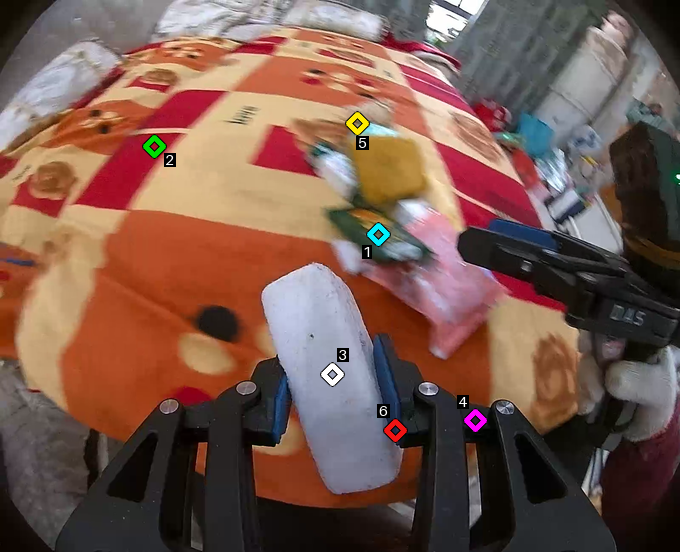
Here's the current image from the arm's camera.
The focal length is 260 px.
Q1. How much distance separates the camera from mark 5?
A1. 33.1 cm.

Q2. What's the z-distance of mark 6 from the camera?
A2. 7.0 cm.

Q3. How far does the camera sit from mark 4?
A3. 6.7 cm.

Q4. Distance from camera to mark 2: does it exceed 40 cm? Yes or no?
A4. No.

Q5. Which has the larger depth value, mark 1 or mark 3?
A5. Mark 1.

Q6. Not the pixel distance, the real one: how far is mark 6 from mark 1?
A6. 15.2 cm.

